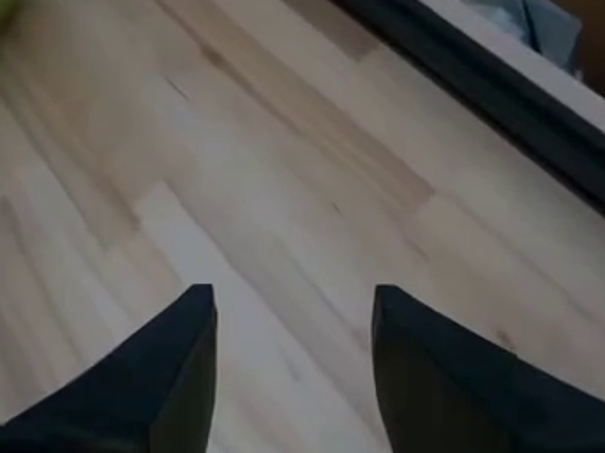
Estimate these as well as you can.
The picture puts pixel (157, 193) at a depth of 30.3 cm.
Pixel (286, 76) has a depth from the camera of 30.6 cm.
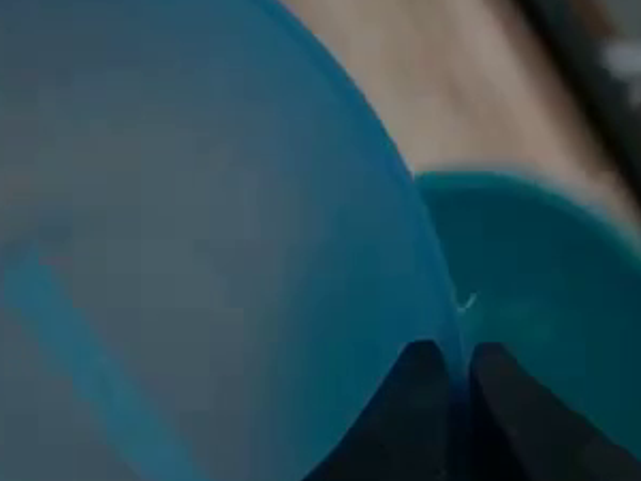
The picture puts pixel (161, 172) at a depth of 14.9 cm.
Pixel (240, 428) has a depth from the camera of 14.4 cm.
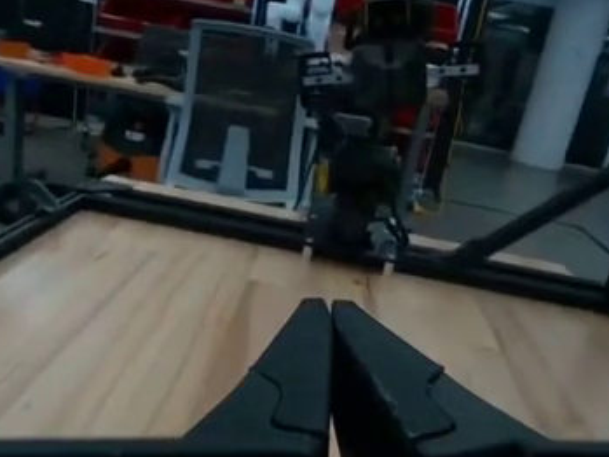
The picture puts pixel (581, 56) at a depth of 471.0 cm.
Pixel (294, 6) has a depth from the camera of 245.0 cm.
